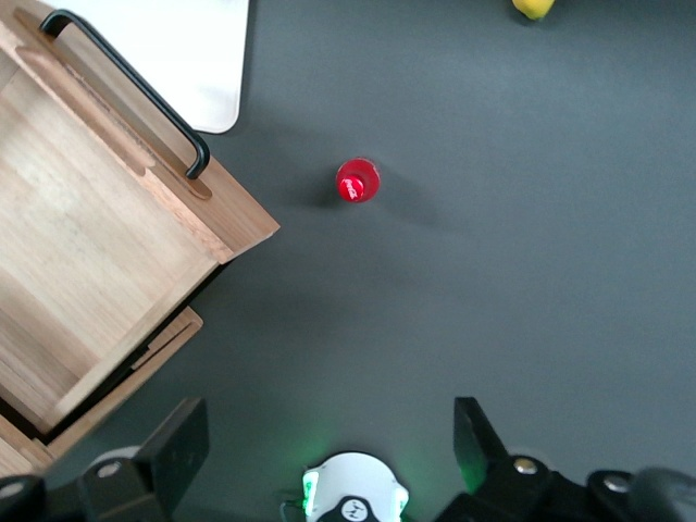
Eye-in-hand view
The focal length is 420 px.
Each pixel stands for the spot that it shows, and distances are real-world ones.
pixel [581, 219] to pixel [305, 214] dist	15.9 inches
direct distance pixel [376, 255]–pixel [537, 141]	10.9 inches
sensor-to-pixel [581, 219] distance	23.6 inches
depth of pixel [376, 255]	25.3 inches
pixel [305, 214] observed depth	24.9 inches
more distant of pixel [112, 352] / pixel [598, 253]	Pixel [598, 253]
